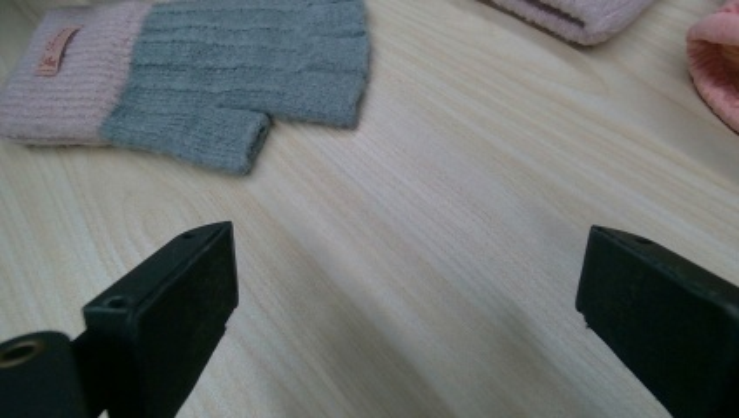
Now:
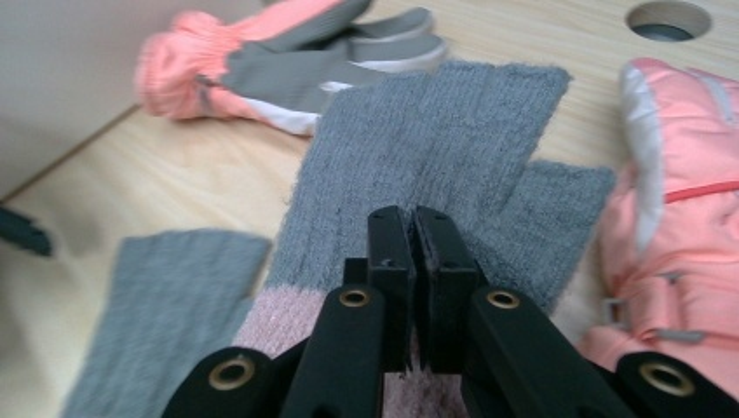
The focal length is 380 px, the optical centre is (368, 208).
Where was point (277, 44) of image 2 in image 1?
out of view
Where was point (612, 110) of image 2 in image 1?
out of view
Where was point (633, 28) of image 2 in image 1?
out of view
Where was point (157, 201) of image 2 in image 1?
out of view
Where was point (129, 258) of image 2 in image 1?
out of view
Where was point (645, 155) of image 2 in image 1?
out of view
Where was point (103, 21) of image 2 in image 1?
out of view
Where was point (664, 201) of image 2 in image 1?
out of view
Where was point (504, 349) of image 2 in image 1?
on the gripper
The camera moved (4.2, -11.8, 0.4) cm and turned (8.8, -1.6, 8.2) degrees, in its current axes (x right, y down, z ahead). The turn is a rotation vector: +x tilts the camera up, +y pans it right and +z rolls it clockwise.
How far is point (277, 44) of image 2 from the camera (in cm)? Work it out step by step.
In image 1: out of view, so can't triangulate
Estimated depth ≈ 25.8 cm
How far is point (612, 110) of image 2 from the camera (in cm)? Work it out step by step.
In image 1: out of view, so can't triangulate
Estimated depth ≈ 21.9 cm
